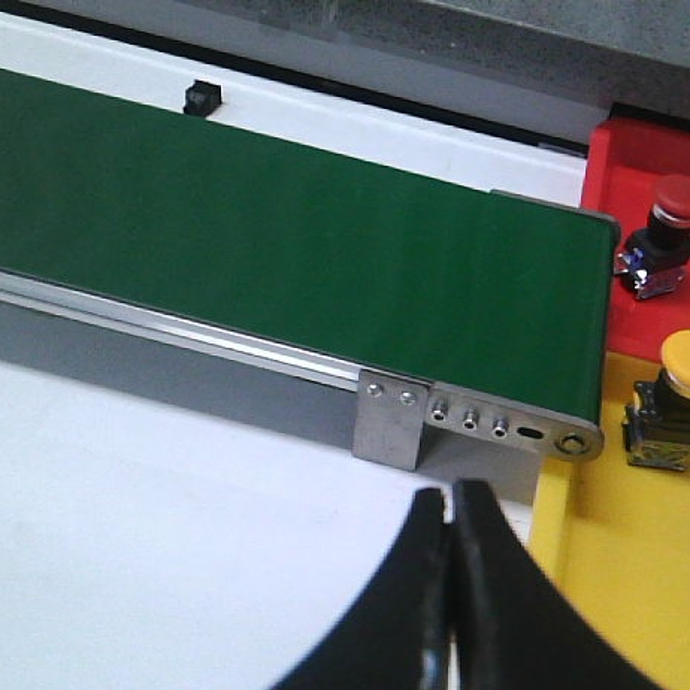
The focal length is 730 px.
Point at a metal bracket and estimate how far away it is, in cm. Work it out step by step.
Position in the image: (390, 402)
Endpoints: (357, 414), (424, 425)
Apparent size = √((424 - 357)² + (425 - 414)²) = 68 px
Real size ≈ 3.2 cm
Depth = focal length · real size / apparent size = 730 · 3.2 / 68 = 34.4 cm
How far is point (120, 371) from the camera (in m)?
0.395
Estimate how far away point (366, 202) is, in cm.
40.7
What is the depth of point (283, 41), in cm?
58.8
